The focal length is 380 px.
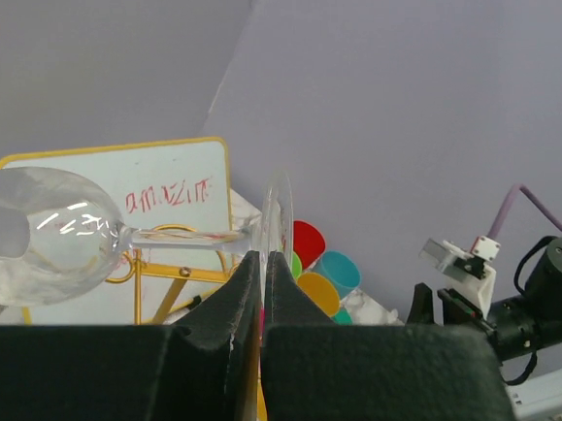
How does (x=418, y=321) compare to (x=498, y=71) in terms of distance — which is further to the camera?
(x=498, y=71)

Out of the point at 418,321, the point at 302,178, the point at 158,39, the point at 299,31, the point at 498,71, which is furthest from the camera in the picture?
the point at 302,178

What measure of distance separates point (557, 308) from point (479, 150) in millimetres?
454

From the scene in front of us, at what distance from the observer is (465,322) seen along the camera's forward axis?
1.185 feet

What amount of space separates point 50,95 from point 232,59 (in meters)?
0.463

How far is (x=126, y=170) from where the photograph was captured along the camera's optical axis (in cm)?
54.3

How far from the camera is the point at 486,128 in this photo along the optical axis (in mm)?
714

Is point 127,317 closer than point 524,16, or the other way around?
point 127,317

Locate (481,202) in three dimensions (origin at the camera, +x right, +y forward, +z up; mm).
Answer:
(413, 774, 17)

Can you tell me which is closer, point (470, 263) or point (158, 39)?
point (470, 263)

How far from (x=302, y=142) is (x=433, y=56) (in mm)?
326

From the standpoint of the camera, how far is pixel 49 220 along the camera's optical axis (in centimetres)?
17.3

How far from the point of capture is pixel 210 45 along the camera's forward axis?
2.493 feet

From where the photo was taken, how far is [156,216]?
1.940ft

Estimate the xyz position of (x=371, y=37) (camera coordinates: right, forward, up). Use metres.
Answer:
(0.175, 0.736, 0.336)

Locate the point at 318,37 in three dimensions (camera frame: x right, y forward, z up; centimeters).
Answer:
(7.7, 77.7, 35.4)

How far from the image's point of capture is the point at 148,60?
630mm

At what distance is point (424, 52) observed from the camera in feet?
2.319

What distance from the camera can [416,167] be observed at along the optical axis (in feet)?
2.630

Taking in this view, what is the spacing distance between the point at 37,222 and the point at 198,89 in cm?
72.6

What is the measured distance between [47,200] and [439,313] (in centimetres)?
39.4

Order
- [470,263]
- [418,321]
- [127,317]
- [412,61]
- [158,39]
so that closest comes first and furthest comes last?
1. [470,263]
2. [418,321]
3. [127,317]
4. [158,39]
5. [412,61]

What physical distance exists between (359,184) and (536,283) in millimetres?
534
